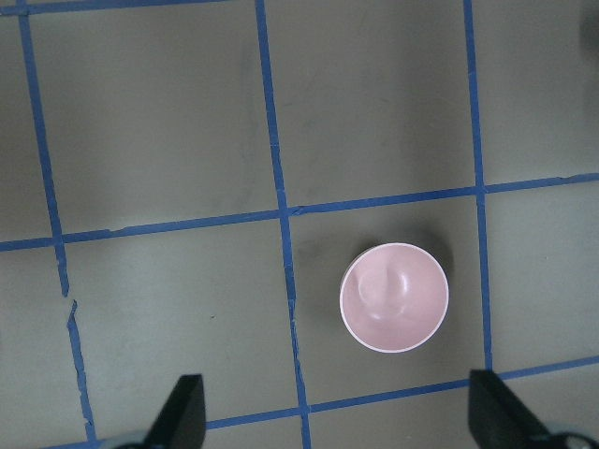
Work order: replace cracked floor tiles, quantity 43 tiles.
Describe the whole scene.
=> The camera looks down on a surface of large greyish tiles with coloured lines between them. A plain round object rests on one of the tiles, right of the centre. Dark shapes, probably parts of the gripper, show at the bottom edge.
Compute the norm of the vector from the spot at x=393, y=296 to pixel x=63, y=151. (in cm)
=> 39.8 centimeters
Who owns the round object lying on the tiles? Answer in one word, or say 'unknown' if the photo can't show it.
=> Unknown
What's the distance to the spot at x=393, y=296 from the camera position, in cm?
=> 51.2 centimeters
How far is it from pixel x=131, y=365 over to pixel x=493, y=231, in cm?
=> 44.9 centimeters
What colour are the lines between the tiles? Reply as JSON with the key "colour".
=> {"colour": "blue"}
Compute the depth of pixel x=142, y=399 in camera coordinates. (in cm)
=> 49.1 centimeters
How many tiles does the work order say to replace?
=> The work order says to replace 43 tiles.
